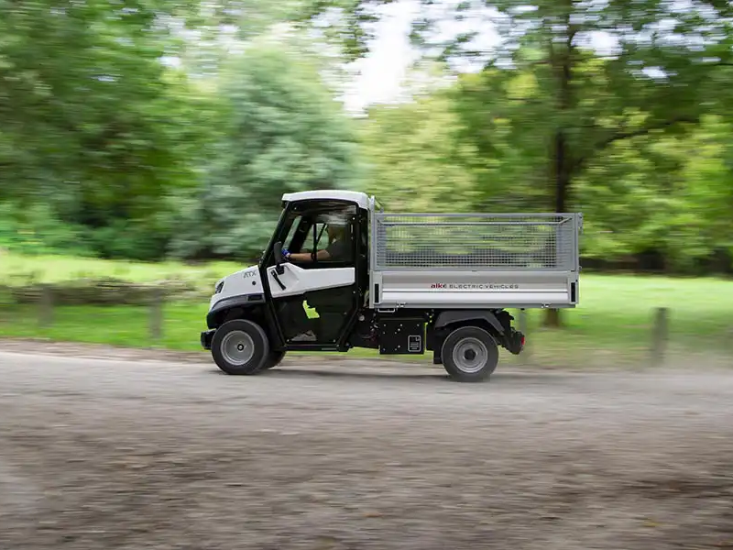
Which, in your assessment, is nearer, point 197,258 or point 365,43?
point 365,43

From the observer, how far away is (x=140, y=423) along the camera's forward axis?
918 centimetres

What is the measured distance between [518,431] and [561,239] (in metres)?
4.38

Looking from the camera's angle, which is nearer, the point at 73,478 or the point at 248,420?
the point at 73,478

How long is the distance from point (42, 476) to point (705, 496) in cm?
452

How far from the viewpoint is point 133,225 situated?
28184mm

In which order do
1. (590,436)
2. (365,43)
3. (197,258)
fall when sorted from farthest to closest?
1. (197,258)
2. (365,43)
3. (590,436)

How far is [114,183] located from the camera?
22398 mm

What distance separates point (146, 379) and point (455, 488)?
21.2 ft

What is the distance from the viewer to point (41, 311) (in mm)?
19647

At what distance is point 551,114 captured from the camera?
58.8 feet

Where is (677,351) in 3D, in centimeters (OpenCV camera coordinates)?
(535, 131, 1753)

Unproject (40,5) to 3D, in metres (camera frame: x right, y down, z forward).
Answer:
(-6.31, -5.23, 20.02)

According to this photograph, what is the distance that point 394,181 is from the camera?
32.2 meters

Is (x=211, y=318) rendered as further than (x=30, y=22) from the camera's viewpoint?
No

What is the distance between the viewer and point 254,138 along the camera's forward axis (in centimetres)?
3621

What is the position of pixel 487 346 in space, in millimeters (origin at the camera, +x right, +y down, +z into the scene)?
(1524, 903, 12854)

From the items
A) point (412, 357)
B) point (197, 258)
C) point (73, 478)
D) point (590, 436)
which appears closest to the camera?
point (73, 478)

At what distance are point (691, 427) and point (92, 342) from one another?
1163 centimetres

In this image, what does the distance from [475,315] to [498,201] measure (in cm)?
760

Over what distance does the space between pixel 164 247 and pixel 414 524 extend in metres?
33.6

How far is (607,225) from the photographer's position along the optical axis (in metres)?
20.9

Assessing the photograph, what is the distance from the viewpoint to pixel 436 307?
42.0 feet
